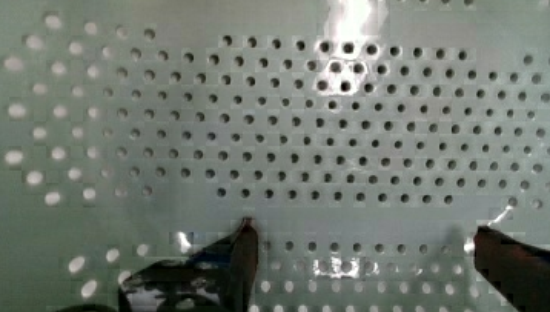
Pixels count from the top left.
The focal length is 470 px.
distance from camera to the strainer at (x=281, y=119)? In metres, please. Number only.
0.174
How far back from the lens is the surface at (x=487, y=139)? In metres, please. Number only.
0.176
How far is the surface at (x=549, y=132) from me, looking through this camera? In metres, please. Number only.
0.176
From the camera's point of view, is the surface at (x=166, y=297) or the surface at (x=515, y=195) farther away?
surface at (x=515, y=195)
Checking: how far is the surface at (x=228, y=13) from my camera right now? In metres, please. Number only.
0.169
